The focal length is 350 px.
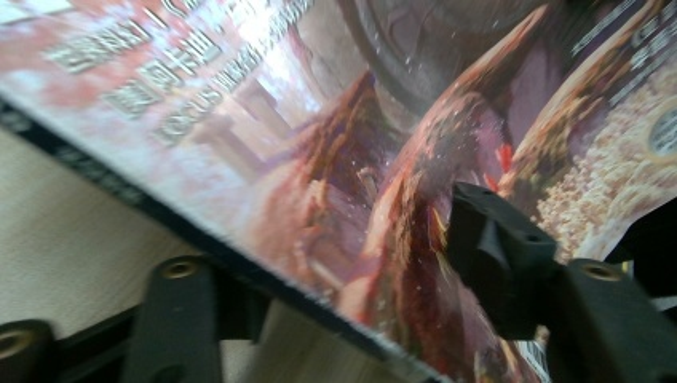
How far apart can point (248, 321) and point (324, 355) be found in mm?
53

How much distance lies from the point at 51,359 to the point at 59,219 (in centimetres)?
6.1

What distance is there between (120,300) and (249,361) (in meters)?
0.04

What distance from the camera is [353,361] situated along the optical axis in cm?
11.8

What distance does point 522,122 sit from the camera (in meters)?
0.14

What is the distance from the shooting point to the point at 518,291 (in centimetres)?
7.1

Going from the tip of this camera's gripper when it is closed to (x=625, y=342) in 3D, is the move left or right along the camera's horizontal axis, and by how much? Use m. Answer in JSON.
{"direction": "right", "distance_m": 0.032}

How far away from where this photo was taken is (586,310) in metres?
0.06

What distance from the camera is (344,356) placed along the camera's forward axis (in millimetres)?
118

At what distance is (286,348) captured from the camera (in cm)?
11.2

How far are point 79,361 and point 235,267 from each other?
1.19 inches

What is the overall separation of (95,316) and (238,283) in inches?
2.23

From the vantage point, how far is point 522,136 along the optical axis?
137 millimetres

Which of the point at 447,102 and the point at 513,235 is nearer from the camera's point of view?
the point at 513,235

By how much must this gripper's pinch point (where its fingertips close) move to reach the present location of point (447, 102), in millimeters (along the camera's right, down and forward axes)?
(30, -40, 12)

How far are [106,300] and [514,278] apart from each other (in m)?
0.11

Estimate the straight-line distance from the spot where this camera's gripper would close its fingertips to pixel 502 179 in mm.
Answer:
55

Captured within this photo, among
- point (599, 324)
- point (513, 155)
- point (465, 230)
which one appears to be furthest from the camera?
point (513, 155)

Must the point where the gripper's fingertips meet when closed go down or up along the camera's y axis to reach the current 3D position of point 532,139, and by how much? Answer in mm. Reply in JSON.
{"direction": "up", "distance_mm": 28}

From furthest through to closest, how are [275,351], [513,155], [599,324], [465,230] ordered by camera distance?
[513,155]
[275,351]
[465,230]
[599,324]

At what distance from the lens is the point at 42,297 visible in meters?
0.09

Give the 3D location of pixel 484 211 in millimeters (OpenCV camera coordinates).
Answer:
(35, 5, 82)

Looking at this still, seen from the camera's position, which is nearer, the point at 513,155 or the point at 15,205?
the point at 15,205

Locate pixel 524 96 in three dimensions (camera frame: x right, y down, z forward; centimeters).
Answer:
(7.4, -3.8, 13.7)

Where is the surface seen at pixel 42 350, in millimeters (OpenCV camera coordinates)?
(-48, 26, 56)

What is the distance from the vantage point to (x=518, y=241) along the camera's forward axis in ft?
0.23
